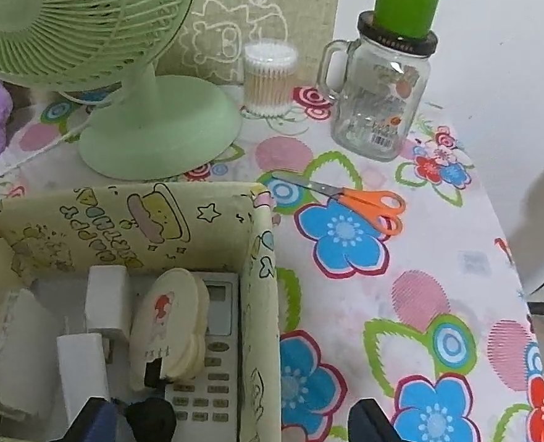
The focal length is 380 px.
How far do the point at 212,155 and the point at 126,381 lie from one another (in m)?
0.227

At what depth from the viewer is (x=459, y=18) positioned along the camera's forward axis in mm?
391

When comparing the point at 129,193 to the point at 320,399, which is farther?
the point at 320,399

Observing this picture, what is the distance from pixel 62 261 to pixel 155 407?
127 mm

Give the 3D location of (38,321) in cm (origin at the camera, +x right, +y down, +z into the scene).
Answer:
(-15.6, 6.1, 21.3)

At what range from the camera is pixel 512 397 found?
0.781ft

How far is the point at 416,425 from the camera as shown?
0.733 ft

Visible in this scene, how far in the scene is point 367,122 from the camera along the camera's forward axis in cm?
35.1

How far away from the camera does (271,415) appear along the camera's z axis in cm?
13.7

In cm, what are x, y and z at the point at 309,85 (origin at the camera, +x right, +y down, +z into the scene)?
(5.0, -17.7, 47.2)

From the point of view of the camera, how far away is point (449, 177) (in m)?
0.385

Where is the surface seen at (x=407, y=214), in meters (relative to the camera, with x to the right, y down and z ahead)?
(0.127, -0.011, 0.343)

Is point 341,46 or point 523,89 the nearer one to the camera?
point 341,46

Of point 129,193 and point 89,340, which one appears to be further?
point 129,193

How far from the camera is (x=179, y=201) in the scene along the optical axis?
215mm

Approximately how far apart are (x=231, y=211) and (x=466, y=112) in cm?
45.7

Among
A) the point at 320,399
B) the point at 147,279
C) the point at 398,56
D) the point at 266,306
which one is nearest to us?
the point at 266,306

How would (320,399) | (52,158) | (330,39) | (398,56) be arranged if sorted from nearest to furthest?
(320,399) → (398,56) → (52,158) → (330,39)

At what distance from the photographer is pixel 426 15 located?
266 millimetres

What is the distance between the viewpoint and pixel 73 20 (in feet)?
0.595

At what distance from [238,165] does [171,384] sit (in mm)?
221

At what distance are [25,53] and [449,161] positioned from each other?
1.359 ft

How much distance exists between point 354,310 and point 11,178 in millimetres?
376
